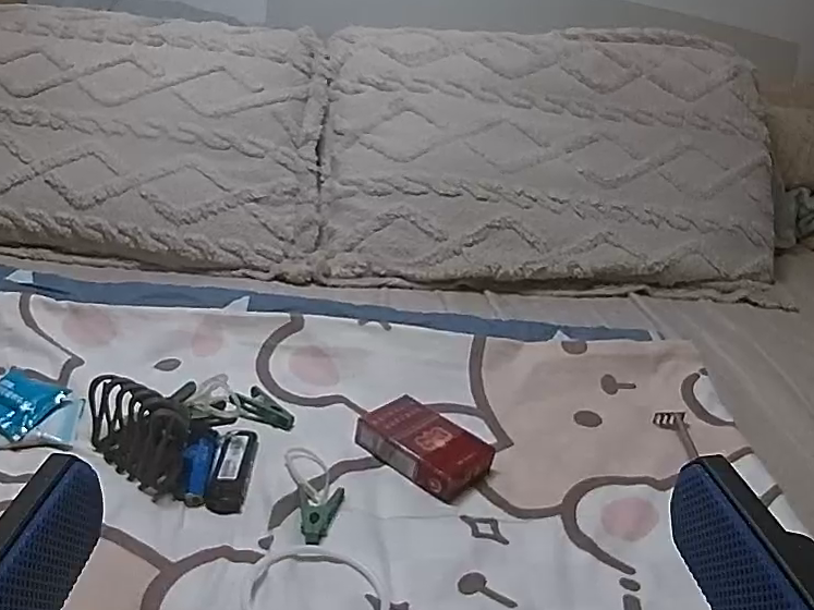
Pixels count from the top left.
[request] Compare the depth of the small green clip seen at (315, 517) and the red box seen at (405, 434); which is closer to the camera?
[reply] the small green clip
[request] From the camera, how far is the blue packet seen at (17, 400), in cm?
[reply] 45.3 cm
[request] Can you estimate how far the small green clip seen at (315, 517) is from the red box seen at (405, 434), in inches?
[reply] 3.8 in
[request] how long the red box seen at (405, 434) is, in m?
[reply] 0.094 m
